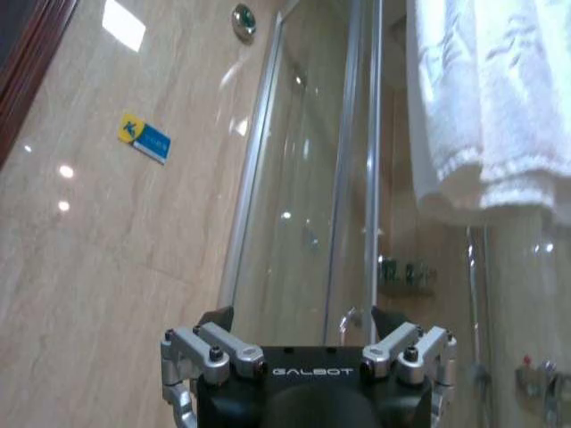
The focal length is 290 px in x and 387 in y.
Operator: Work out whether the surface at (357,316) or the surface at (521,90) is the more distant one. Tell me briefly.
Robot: It would be the surface at (357,316).
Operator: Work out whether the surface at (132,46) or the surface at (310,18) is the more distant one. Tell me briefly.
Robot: It would be the surface at (310,18).
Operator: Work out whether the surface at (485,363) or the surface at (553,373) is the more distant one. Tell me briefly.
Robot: It would be the surface at (485,363).
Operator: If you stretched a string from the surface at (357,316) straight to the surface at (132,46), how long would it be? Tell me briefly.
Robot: Around 77.4 cm.
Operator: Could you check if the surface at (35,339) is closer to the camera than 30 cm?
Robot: no
